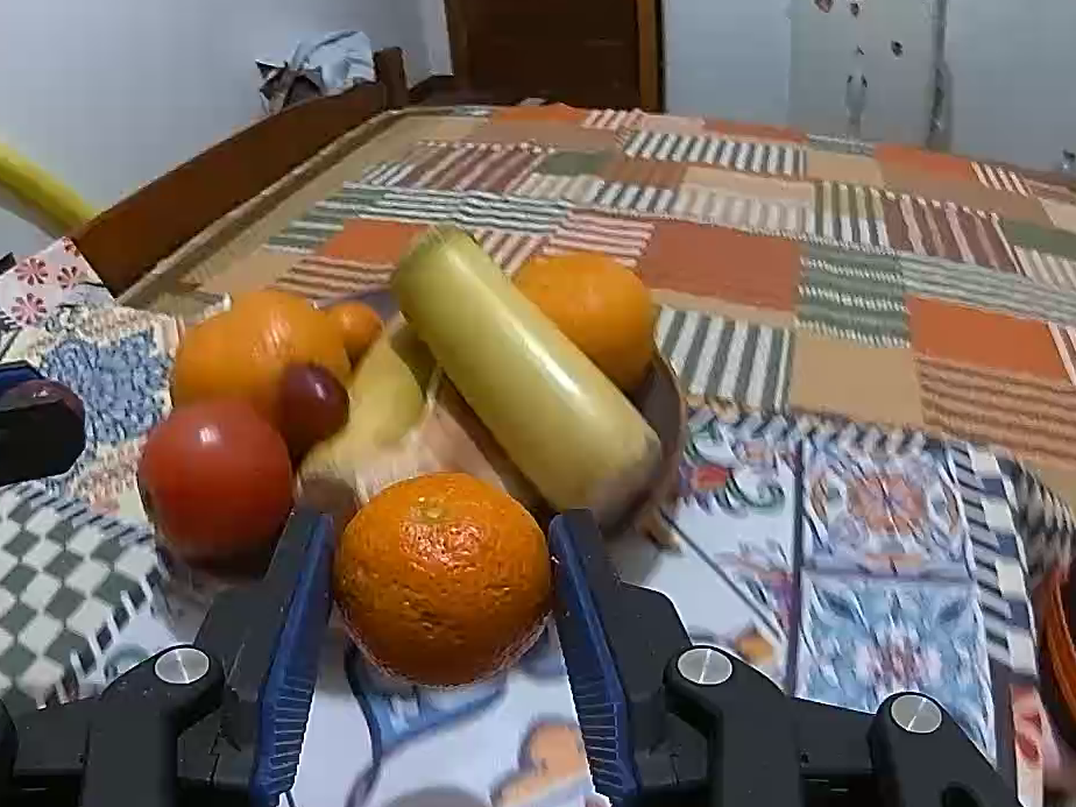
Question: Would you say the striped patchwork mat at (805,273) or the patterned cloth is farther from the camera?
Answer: Farther: the striped patchwork mat

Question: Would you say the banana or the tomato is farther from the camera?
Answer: Farther: the banana

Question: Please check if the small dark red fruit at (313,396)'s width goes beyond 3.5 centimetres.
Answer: no

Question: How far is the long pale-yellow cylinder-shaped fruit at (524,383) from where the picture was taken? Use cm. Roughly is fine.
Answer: About 21 centimetres from the camera.

